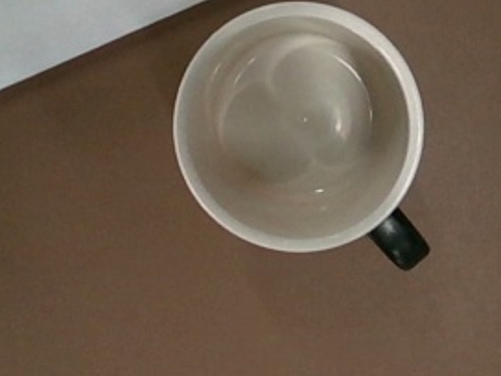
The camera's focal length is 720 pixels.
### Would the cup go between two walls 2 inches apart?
no

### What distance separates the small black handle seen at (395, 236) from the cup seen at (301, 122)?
About 3.6 inches.

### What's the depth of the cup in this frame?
The depth is 14.1 inches.

